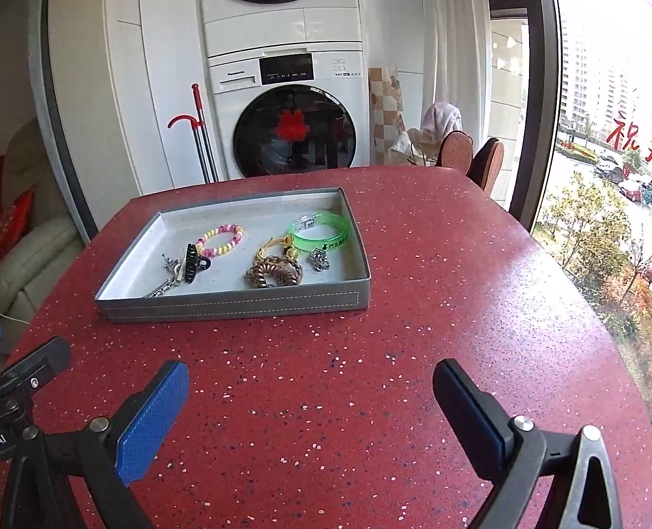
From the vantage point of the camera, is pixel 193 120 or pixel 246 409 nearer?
pixel 246 409

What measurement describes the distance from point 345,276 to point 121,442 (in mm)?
261

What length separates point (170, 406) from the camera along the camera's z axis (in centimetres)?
8.5

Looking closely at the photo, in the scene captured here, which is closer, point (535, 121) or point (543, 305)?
point (543, 305)

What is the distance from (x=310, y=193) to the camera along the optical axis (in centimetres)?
41.1

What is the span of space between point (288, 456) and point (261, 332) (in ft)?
0.383

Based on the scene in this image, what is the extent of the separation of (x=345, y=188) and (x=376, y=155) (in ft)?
2.737

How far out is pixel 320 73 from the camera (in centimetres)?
92.7

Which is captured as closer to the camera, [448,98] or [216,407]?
[216,407]

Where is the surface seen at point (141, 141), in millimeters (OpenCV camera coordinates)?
(-659, -460, 828)

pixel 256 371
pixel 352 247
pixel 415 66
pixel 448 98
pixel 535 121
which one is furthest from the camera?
pixel 415 66

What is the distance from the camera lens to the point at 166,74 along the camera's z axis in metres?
0.843

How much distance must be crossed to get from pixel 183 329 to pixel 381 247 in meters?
0.241

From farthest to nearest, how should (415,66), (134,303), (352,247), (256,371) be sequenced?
(415,66), (352,247), (134,303), (256,371)

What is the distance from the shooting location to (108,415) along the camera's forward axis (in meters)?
0.170

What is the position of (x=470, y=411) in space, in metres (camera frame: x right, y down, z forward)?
(0.046, 0.045, 0.075)

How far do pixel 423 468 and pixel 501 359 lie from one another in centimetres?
11.8

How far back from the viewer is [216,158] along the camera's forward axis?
1.084 meters

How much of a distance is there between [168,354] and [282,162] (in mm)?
1036

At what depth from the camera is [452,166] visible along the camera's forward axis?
75.4cm

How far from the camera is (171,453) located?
0.154 metres

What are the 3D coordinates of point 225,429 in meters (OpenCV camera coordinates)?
(-0.071, 0.118, 0.174)

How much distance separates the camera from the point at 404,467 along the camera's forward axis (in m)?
0.149
